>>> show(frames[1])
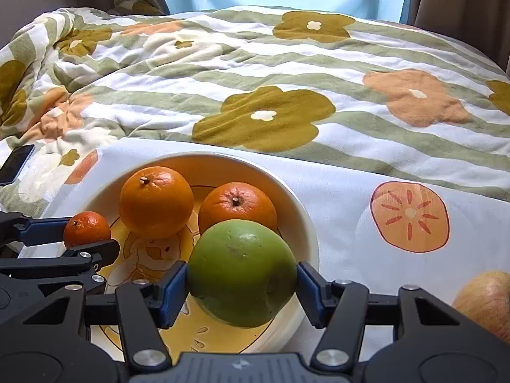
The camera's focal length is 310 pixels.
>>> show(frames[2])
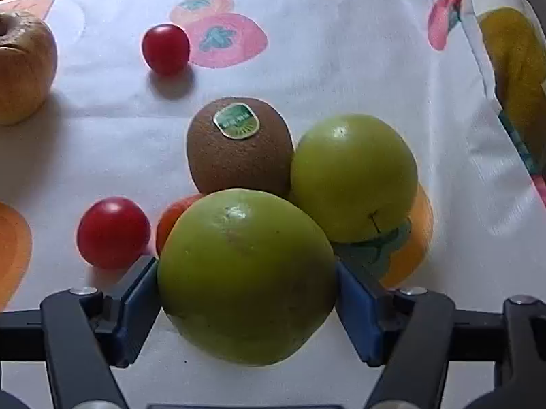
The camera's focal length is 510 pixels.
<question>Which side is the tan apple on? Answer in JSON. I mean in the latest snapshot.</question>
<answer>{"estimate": "left"}</answer>
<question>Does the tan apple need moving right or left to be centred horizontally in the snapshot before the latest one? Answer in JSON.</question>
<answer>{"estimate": "left"}</answer>
